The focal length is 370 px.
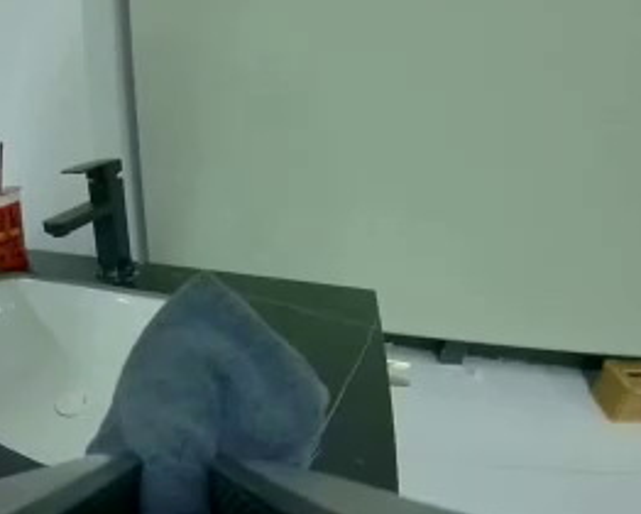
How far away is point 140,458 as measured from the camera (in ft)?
0.28

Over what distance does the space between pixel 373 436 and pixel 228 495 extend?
22.8 cm

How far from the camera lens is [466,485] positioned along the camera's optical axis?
2.057 feet

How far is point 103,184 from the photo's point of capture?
0.44m

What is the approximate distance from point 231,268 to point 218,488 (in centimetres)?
74.4

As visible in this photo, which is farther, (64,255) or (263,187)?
(263,187)

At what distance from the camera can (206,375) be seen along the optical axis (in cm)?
10.4

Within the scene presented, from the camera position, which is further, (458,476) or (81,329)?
(458,476)

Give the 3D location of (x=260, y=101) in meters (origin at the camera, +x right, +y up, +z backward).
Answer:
(-0.102, 0.299, -0.684)

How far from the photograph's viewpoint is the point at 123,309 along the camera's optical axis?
45.2 cm

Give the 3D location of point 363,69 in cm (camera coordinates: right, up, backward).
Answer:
(9.1, 33.5, -66.1)

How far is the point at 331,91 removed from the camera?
677 mm

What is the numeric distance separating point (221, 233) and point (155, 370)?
0.71 m

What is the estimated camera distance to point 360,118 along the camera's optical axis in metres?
0.69

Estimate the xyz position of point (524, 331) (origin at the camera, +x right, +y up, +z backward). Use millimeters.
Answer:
(460, -156, -828)

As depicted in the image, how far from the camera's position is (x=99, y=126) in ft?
1.89

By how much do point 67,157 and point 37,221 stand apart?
17.2 cm

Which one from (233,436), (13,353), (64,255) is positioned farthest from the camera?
(64,255)

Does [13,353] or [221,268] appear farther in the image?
[221,268]

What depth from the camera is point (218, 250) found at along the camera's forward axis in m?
0.80

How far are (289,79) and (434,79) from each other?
0.26 m

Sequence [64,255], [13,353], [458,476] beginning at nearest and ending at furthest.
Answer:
1. [13,353]
2. [64,255]
3. [458,476]

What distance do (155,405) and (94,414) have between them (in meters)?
0.43
